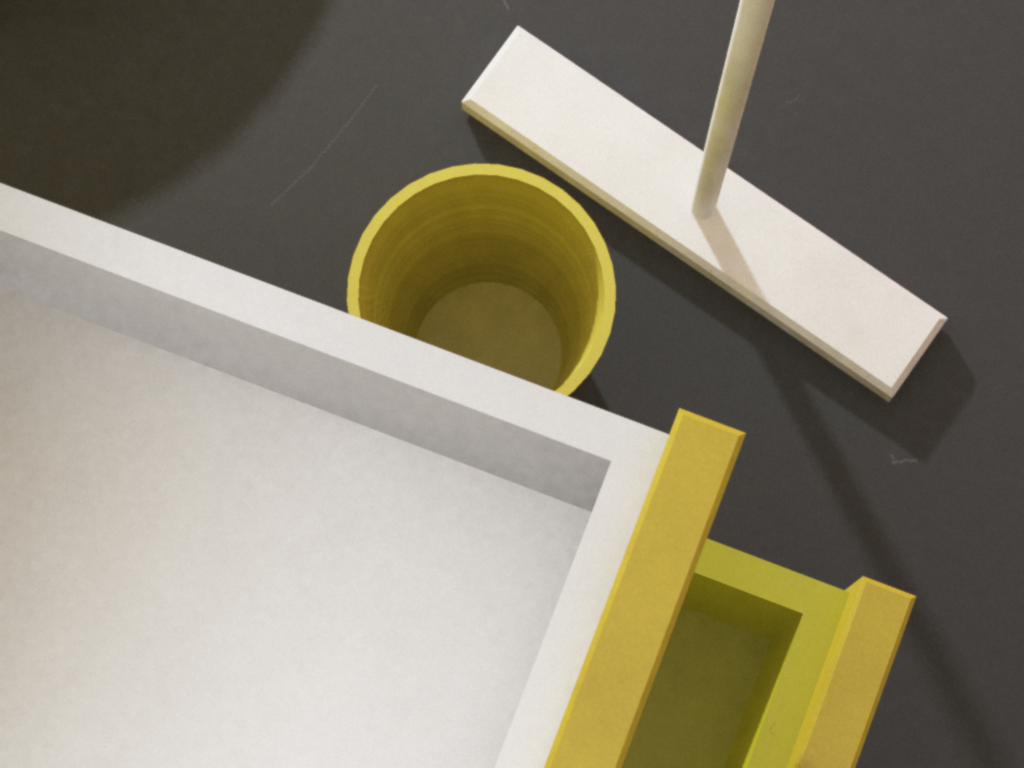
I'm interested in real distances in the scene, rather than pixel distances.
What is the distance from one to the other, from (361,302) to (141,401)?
17.0 centimetres

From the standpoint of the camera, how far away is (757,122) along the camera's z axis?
2.610 ft

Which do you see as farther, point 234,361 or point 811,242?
point 811,242

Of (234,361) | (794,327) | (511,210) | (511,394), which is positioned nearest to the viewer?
(511,394)

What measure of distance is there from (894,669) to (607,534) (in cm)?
34.0

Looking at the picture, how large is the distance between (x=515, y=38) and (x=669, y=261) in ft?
0.275

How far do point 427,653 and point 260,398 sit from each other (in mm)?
64

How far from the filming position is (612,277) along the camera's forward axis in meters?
0.692

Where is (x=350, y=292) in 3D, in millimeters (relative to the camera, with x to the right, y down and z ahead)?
(-44, -25, 692)

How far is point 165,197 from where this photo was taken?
0.794 metres

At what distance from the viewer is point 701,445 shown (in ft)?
1.412

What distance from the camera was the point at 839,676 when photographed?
0.538 m

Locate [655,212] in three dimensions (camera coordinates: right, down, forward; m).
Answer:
(0.044, -0.052, 0.779)

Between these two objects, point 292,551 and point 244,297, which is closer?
point 244,297

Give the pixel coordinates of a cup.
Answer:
[490, 273]

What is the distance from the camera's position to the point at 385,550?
1.728 ft

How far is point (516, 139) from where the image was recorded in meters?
0.785

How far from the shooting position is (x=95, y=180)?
0.795m
